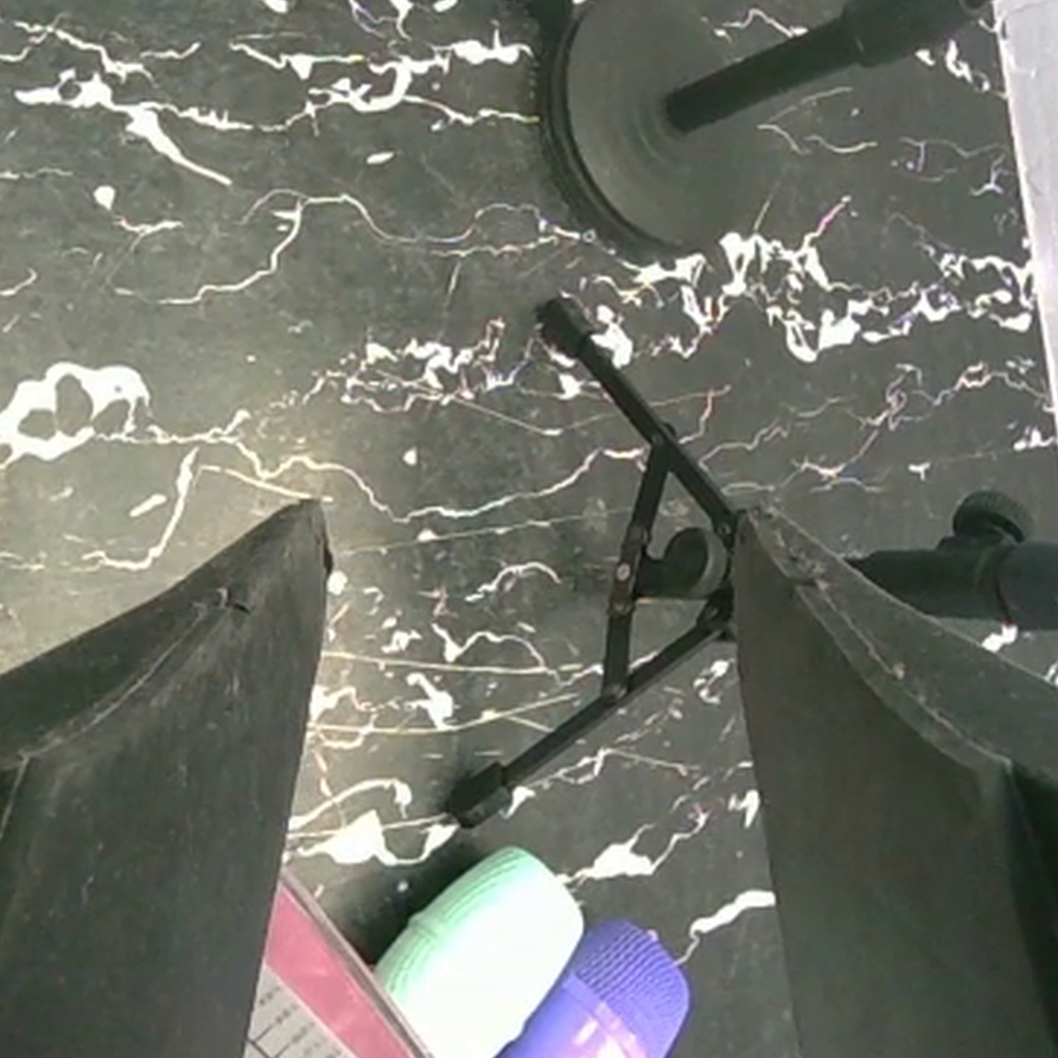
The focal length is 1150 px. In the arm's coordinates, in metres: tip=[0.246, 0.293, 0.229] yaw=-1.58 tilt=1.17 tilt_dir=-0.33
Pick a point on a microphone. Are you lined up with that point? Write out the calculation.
Microphone: pixel (616, 1009)
Going straight down, the gripper lands at: (70, 574)
Error right in the image ≈ 0.163 m
Error up in the image ≈ -0.132 m
Image right, in the arm's axes = (cos(yaw), sin(yaw)) = (cos(-1.58), sin(-1.58)) = (-0.009, -1.000)
Image up, in the arm's axes = (-sin(yaw), cos(yaw)) = (1.000, -0.009)
Move = error right × image right + error up × image up = 0.163 × (-0.009, -1.000) + (-0.132) × (1.000, -0.009) = (-0.133, -0.162) m
New position = tip + move = (0.246, 0.293) + (-0.133, -0.162) = (0.113, 0.131) m
Distance to move = √((-0.133)² + (-0.162)²) = 0.210 m
Lined up (within 0.02 m)? 0.210 ≥ 0.02, so no
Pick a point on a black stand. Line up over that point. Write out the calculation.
Black stand: pixel (663, 167)
Going straight down, the gripper lands at: (70, 574)
Error right in the image ≈ 0.204 m
Error up in the image ≈ 0.161 m
Image right, in the arm's axes = (cos(yaw), sin(yaw)) = (cos(-1.58), sin(-1.58)) = (-0.009, -1.000)
Image up, in the arm's axes = (-sin(yaw), cos(yaw)) = (1.000, -0.009)
Move = error right × image right + error up × image up = 0.204 × (-0.009, -1.000) + 0.161 × (1.000, -0.009) = (0.159, -0.205) m
New position = tip + move = (0.246, 0.293) + (0.159, -0.205) = (0.405, 0.088) m
Distance to move = √(0.159² + (-0.205)²) = 0.259 m
Lined up before the move (within 0.02 m)? 0.259 ≥ 0.02, so no
